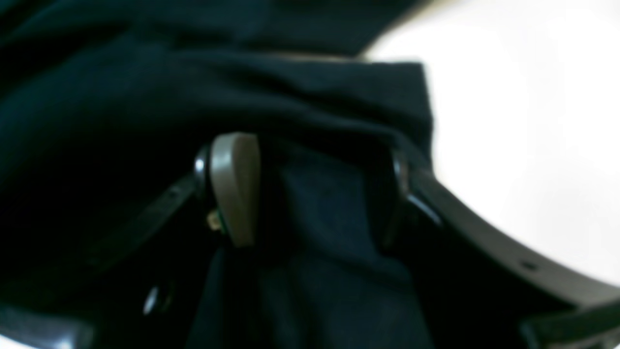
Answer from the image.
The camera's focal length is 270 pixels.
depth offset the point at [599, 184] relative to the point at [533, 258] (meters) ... 0.08
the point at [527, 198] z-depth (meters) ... 0.13
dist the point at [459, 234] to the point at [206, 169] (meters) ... 0.07
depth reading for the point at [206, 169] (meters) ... 0.08
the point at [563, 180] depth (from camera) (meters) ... 0.13
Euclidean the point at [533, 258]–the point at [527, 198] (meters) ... 0.10
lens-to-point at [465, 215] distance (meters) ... 0.07
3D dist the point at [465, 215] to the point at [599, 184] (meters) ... 0.13
